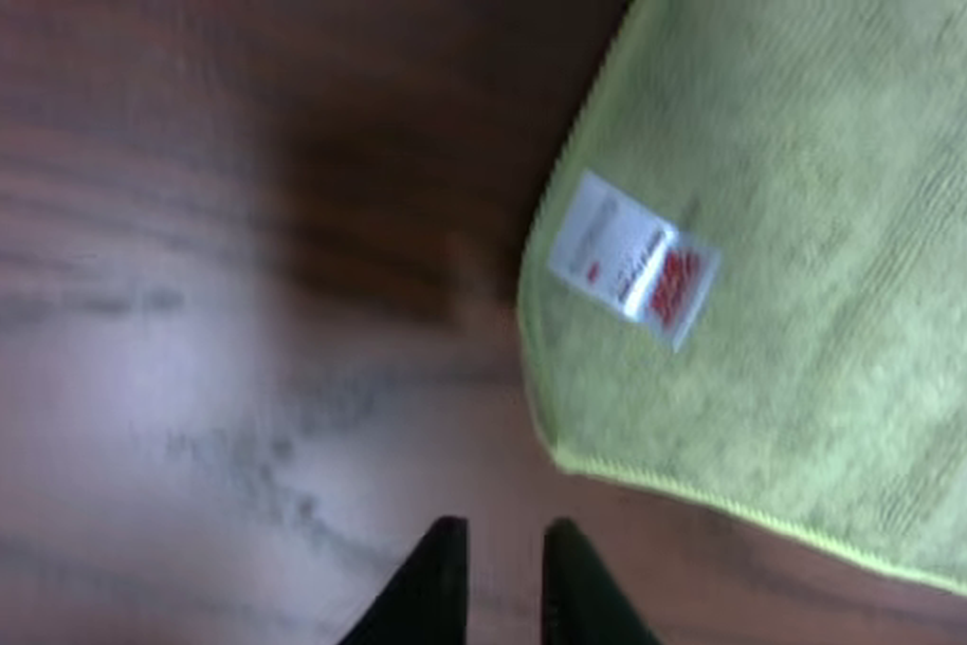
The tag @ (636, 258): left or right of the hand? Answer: Hmm, right.
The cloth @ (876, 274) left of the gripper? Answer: no
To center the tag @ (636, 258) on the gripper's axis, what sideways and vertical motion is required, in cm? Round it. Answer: Move 3 centimeters right and 3 centimeters up.
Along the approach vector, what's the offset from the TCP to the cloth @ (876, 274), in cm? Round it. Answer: Still 7 centimeters.
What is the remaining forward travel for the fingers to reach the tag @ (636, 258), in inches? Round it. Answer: 2 inches in the pointing direction.
